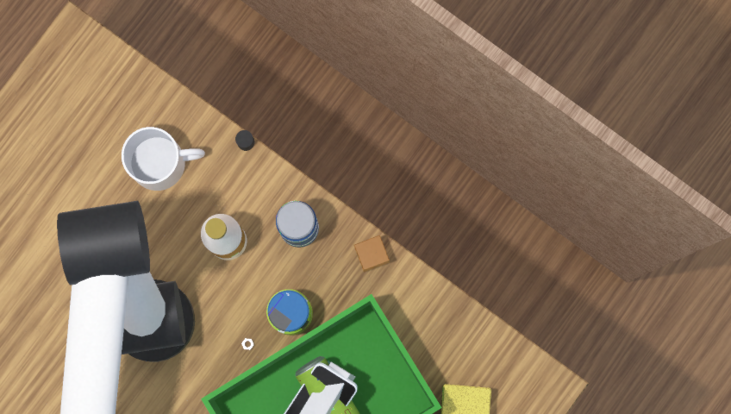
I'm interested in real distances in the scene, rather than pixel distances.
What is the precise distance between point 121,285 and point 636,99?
155.4cm

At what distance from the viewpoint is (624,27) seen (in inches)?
147.37

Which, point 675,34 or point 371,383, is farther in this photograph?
point 675,34

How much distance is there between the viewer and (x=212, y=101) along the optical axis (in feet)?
12.246

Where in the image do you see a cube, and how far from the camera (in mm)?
(371, 254), 2899 mm

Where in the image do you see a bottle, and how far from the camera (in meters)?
(223,236), 2.737 meters

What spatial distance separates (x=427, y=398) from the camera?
9.567 feet

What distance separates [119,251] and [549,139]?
2.492 ft

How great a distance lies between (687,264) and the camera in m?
3.696

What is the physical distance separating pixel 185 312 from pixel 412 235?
0.893m

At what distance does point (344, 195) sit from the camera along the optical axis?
12.180ft

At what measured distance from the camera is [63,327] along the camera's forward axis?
293.3 cm

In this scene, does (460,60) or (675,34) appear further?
(675,34)

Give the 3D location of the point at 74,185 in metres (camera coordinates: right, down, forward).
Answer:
(-0.459, -0.035, 2.955)

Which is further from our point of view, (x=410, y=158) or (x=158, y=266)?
(x=410, y=158)

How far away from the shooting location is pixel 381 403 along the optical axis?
2.916 m

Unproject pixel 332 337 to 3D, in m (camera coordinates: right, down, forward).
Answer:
(-0.052, 0.204, 2.926)

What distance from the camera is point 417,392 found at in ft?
9.570

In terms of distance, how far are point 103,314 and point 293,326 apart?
0.430 meters
